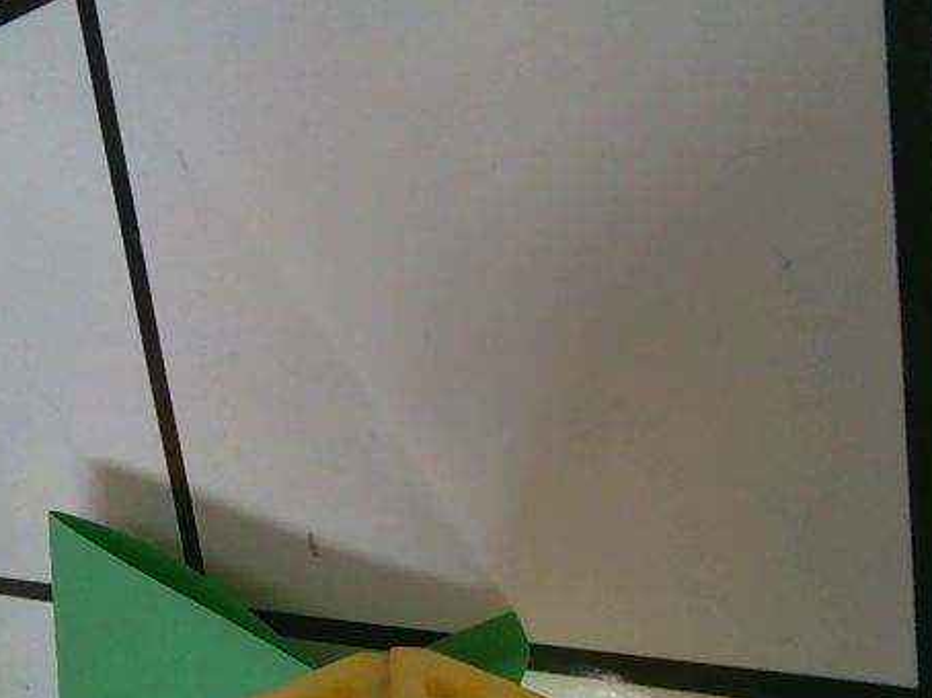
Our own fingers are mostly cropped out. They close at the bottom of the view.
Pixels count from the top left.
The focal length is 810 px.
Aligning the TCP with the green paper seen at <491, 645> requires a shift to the right.
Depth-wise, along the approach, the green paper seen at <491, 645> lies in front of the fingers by 11 millimetres.
